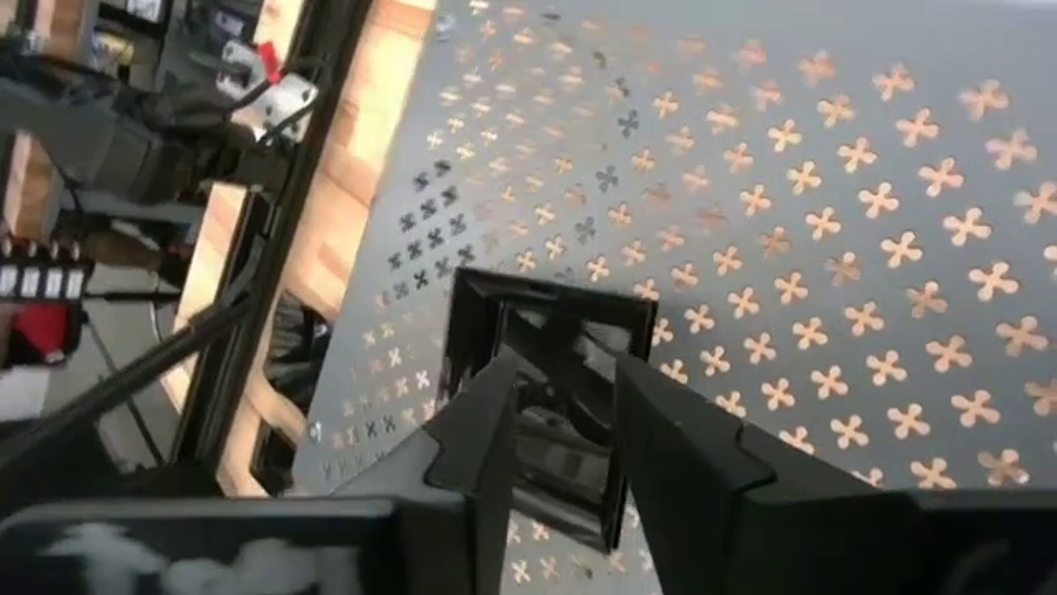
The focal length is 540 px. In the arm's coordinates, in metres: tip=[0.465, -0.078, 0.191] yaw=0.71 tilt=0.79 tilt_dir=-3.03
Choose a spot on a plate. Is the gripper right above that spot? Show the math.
Plate: at (545, 414)
Spot straight below the gripper: (662, 373)
Gap right in the picture ≈ -0.023 m
Gap up in the picture ≈ -0.010 m
Picture right, in the arm's axes = (cos(yaw), sin(yaw)) = (cos(0.71), sin(0.71)) = (0.758, 0.652)
Picture up, in the arm's axes = (-sin(yaw), cos(yaw)) = (-0.652, 0.758)
Move = gap right × picture right + gap up × picture up = -0.023 × (0.758, 0.652) + (-0.010) × (-0.652, 0.758) = (-0.011, -0.023) m
New position = tip + move = (0.465, -0.078) + (-0.011, -0.023) = (0.454, -0.101) m
Distance to move = √((-0.011)² + (-0.023)²) = 0.025 m
Lined up (within 0.02 m)? 0.025 ≥ 0.02, so no
